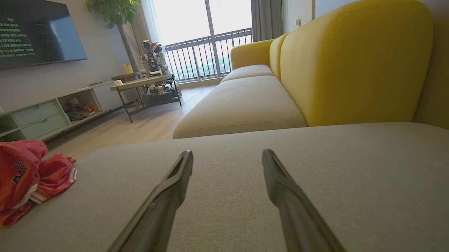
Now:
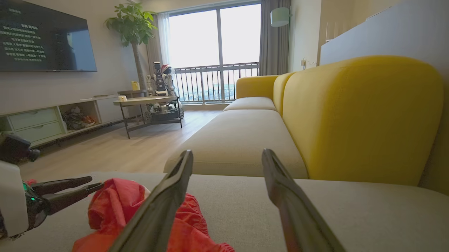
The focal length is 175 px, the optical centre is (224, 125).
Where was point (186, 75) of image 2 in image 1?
[177, 51]
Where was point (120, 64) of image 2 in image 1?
[108, 49]
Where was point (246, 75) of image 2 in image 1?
[240, 43]
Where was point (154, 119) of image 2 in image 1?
[152, 101]
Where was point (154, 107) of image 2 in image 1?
[150, 89]
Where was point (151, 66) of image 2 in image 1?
[140, 46]
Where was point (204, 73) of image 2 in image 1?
[196, 47]
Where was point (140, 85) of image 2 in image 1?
[133, 67]
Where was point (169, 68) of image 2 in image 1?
[159, 46]
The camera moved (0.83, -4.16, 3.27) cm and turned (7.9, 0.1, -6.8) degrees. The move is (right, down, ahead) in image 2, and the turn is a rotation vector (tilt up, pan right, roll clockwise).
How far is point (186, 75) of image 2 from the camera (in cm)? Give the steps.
In image 1: (177, 51)
Lens distortion: small
With the camera's turn undone = (177, 51) rotated by (-7.9, -0.1, 6.8) degrees = (186, 73)
Parallax in y = 73 − 75 = -2 px, too small to triangulate
Depth ≈ 386.1 cm
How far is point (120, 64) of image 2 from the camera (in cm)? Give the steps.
In image 1: (108, 49)
Lens distortion: small
With the camera's turn undone = (108, 49) rotated by (-7.9, -0.1, 6.8) degrees = (122, 64)
Parallax in x = 122 − 120 = 2 px, too small to triangulate
Depth ≈ 300.9 cm
